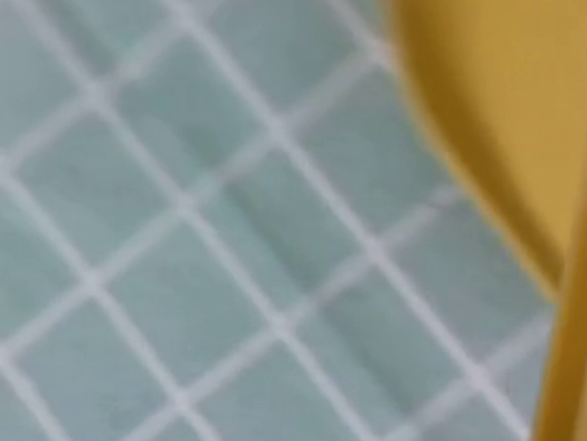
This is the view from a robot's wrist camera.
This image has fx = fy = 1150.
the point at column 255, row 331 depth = 37cm
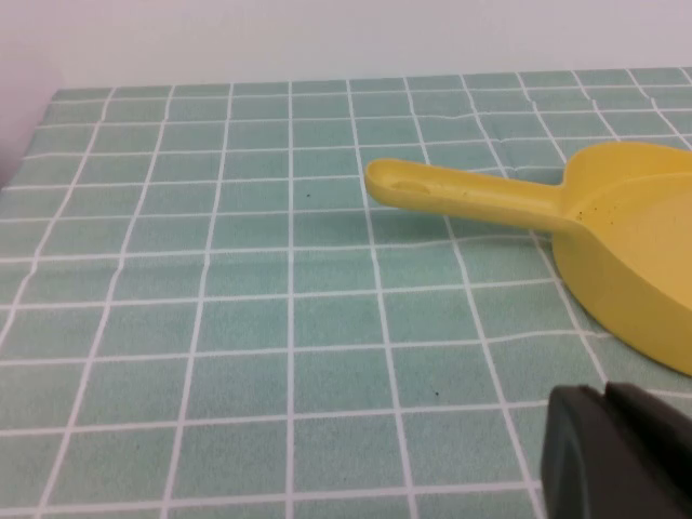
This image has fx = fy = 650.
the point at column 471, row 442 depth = 30cm
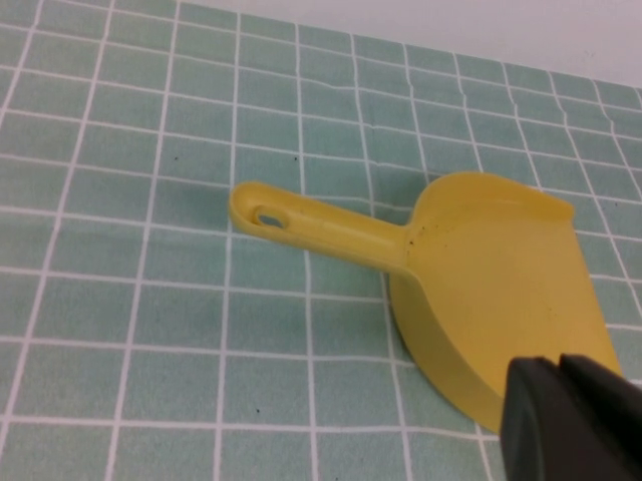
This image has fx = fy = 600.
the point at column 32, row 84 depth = 43cm
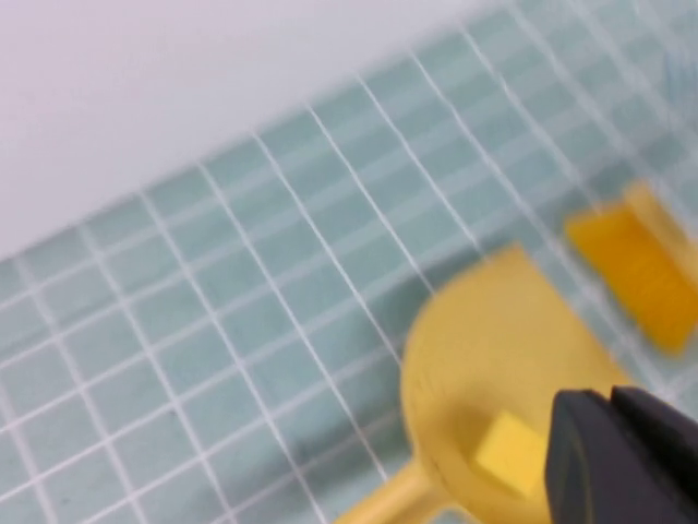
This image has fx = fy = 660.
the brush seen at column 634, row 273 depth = 50cm
